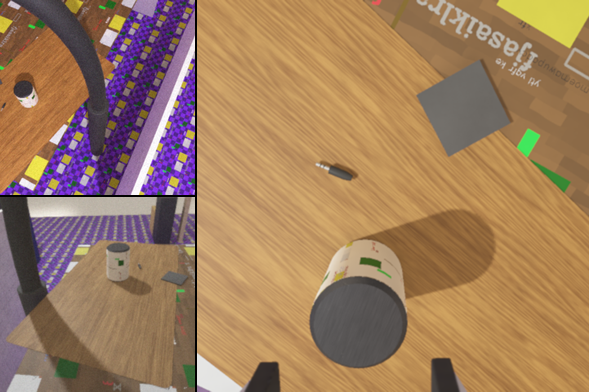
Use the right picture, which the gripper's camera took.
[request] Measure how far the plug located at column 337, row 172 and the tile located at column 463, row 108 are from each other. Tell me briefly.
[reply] Around 13.4 cm, point to point.
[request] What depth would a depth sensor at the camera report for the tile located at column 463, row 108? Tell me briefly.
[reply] About 37.6 cm from the camera.
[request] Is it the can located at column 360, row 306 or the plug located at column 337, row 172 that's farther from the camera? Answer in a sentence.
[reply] That would be the plug.
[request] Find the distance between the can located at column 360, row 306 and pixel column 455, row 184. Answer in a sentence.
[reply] I'd say 15.9 cm.
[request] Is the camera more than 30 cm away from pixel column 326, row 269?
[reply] Yes.
